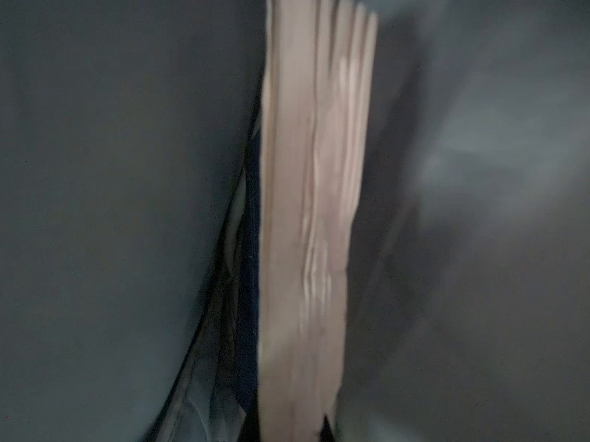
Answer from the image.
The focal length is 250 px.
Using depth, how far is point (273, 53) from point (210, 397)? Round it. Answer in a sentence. The distance is about 10 centimetres.
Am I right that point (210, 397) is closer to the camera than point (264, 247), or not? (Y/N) N
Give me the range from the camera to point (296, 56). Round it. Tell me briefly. About 5 centimetres from the camera.
